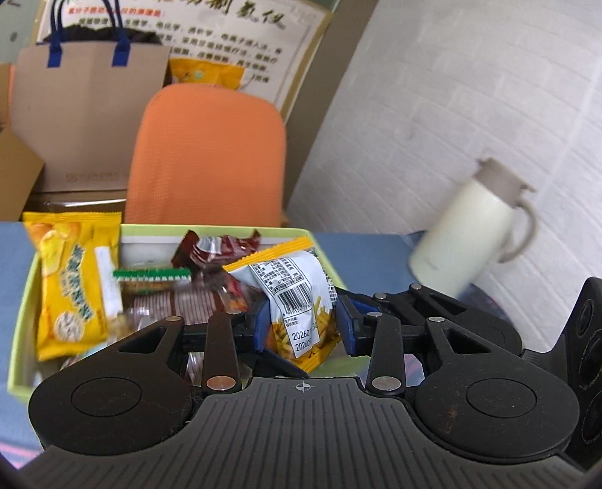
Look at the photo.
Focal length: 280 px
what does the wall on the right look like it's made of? white-painted brick
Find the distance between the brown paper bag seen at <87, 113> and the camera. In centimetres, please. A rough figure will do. Maybe 47 centimetres.
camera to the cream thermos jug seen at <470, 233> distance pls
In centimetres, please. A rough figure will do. 43 centimetres, roughly.
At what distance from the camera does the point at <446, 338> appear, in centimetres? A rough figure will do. 8 centimetres, roughly.
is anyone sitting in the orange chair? no, it's empty
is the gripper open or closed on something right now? closed on a snack packet
